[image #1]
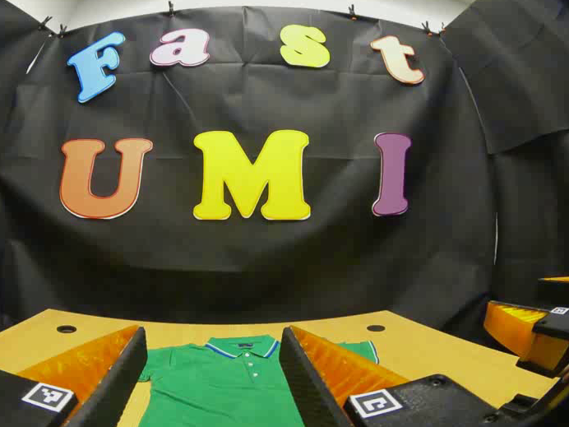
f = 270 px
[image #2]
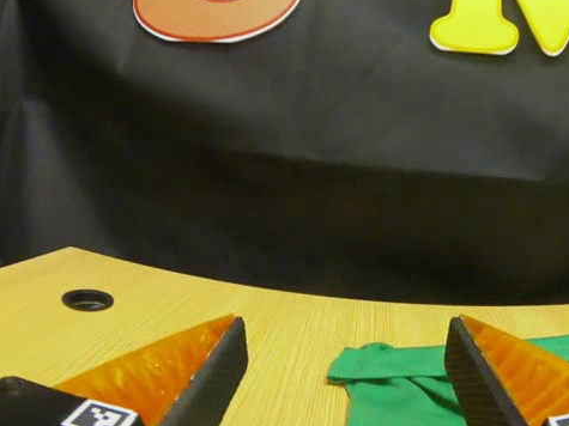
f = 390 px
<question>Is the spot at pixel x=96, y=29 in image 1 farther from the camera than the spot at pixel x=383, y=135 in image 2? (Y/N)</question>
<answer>Y</answer>
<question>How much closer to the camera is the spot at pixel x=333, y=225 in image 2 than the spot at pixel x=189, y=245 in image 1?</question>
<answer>24.6 centimetres</answer>
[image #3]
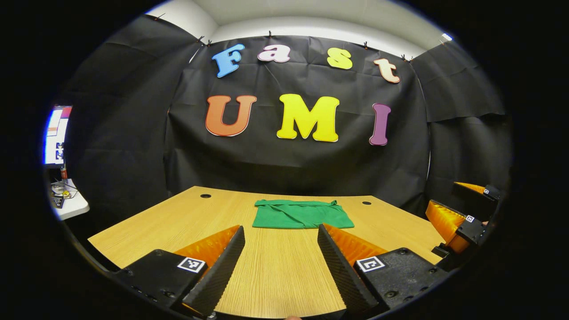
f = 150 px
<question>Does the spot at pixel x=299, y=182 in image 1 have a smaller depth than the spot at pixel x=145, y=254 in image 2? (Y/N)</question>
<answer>N</answer>
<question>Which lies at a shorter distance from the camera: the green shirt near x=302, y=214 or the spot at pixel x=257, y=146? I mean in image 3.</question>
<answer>The green shirt near x=302, y=214</answer>
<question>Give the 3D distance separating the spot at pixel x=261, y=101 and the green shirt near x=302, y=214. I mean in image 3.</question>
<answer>70.7 centimetres</answer>
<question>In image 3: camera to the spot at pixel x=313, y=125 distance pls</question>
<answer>76.8 centimetres</answer>
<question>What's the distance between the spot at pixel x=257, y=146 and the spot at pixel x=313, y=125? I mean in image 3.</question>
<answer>35.0 centimetres</answer>
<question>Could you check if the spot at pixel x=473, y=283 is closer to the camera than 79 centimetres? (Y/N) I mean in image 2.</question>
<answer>Y</answer>
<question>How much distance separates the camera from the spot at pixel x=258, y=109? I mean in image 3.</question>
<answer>75.6 centimetres</answer>
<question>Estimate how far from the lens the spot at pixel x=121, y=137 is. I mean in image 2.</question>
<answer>51.2 centimetres</answer>
